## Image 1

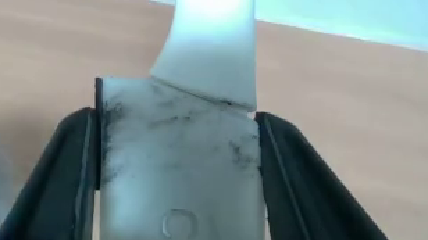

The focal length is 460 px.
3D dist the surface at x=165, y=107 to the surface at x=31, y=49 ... 55 centimetres
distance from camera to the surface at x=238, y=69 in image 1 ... 14 centimetres
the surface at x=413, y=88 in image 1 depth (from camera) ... 62 centimetres
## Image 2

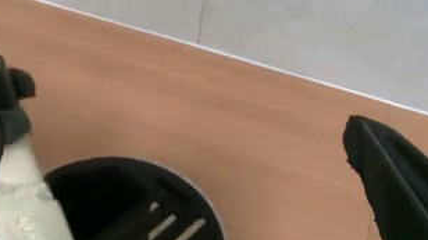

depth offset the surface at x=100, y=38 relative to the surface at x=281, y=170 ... 17 centimetres
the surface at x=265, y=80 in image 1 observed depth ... 58 centimetres
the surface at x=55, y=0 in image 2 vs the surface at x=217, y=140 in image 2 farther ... the surface at x=55, y=0 in image 2
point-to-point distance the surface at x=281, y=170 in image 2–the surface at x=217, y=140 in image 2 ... 10 centimetres
